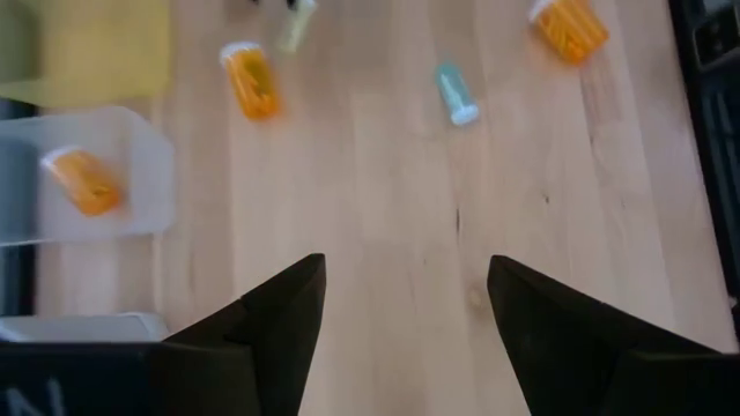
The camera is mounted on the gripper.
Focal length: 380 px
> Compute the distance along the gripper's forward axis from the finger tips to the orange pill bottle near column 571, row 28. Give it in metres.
about 0.296 m
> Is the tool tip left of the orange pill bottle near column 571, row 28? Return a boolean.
true
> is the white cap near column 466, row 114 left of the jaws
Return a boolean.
false
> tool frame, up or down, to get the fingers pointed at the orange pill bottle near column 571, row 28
up
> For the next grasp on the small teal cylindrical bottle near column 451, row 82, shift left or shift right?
right
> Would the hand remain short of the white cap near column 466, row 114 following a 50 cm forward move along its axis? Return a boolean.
false
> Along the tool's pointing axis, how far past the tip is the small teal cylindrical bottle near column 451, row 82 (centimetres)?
about 30.6 cm
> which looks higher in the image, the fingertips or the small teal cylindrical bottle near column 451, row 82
the small teal cylindrical bottle near column 451, row 82
